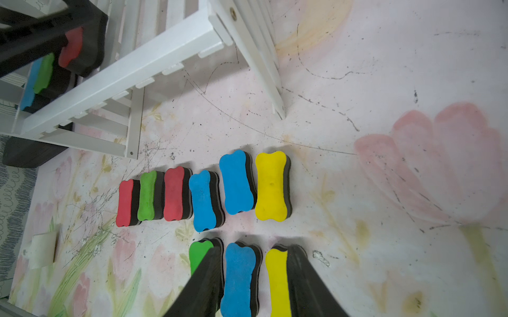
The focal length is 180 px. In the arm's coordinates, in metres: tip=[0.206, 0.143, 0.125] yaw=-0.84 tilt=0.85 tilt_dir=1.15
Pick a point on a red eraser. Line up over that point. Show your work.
Red eraser: pixel (178, 205)
Where the gripper would land: (295, 233)
Error right in the image: about -0.155 m
Error up in the image: about 0.028 m
Image right, in the arm's axes = (cos(yaw), sin(yaw)) = (cos(-0.84), sin(-0.84)) = (0.667, -0.745)
Image up, in the arm's axes = (-sin(yaw), cos(yaw)) = (0.745, 0.667)
Move = error right * image right + error up * image up = -0.155 * (0.667, -0.745) + 0.028 * (0.745, 0.667) = (-0.083, 0.134) m
Goal = tip + move = (0.206, 0.143) + (-0.083, 0.134) = (0.123, 0.277) m
Distance to move = sqrt((-0.083)^2 + 0.134^2) = 0.158 m
Already lined up (within 0.02 m)? 0.158 >= 0.02, so no
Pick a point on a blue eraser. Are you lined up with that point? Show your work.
Blue eraser: pixel (235, 164)
Where the gripper would land: (295, 233)
Error right in the image: about -0.065 m
Error up in the image: about 0.074 m
Image right, in the arm's axes = (cos(yaw), sin(yaw)) = (cos(-0.84), sin(-0.84)) = (0.667, -0.745)
Image up, in the arm's axes = (-sin(yaw), cos(yaw)) = (0.745, 0.667)
Move = error right * image right + error up * image up = -0.065 * (0.667, -0.745) + 0.074 * (0.745, 0.667) = (0.012, 0.098) m
Goal = tip + move = (0.206, 0.143) + (0.012, 0.098) = (0.218, 0.241) m
Distance to move = sqrt(0.012^2 + 0.098^2) = 0.099 m
Lined up (within 0.02 m)? 0.099 >= 0.02, so no
